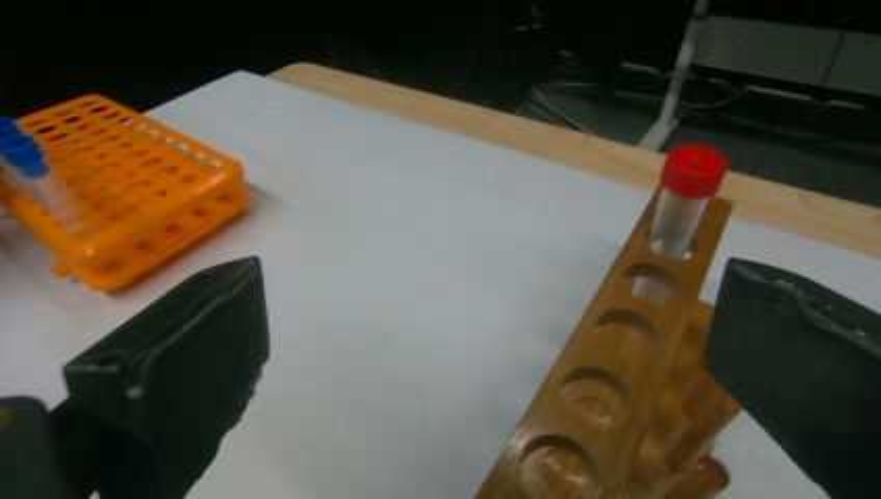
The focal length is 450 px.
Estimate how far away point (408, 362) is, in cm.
26.0
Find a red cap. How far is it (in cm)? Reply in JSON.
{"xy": [695, 165], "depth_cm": 16.4}
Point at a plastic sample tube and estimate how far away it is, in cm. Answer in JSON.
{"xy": [46, 188], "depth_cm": 25.3}
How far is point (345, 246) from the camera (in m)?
0.334
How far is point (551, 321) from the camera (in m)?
0.276
